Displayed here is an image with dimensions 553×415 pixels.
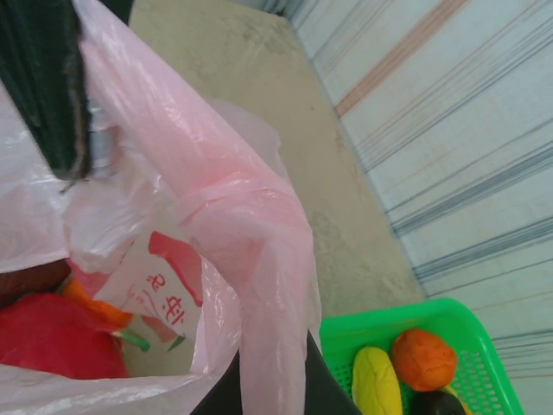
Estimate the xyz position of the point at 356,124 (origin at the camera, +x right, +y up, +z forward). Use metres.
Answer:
(0.161, 0.160, 0.669)

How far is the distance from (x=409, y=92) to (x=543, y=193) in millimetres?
254

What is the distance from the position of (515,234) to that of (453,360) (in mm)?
206

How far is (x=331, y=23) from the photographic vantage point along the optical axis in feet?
2.265

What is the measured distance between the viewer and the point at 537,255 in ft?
1.513

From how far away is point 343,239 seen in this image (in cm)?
51.6

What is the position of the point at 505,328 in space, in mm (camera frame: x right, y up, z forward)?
(342, -182, 499)

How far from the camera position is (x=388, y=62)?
0.603 meters

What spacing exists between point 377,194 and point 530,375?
352 mm

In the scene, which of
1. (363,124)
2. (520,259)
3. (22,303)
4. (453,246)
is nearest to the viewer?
(22,303)

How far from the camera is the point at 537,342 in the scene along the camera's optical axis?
47.1 cm

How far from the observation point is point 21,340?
0.636 ft

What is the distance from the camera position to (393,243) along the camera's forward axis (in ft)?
1.898

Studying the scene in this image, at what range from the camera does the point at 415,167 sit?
23.02 inches

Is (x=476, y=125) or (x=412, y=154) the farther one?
(x=412, y=154)

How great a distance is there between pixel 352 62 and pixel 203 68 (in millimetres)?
305

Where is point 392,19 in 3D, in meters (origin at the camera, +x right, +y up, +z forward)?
(0.206, 0.324, 0.589)

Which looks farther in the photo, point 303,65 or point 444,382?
point 303,65

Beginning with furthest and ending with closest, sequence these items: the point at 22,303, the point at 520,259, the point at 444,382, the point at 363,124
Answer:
1. the point at 363,124
2. the point at 520,259
3. the point at 444,382
4. the point at 22,303

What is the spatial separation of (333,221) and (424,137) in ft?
0.715

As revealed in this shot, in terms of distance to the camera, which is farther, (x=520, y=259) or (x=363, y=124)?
(x=363, y=124)

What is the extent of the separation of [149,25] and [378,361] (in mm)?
554

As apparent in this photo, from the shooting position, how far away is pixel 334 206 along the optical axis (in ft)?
1.773
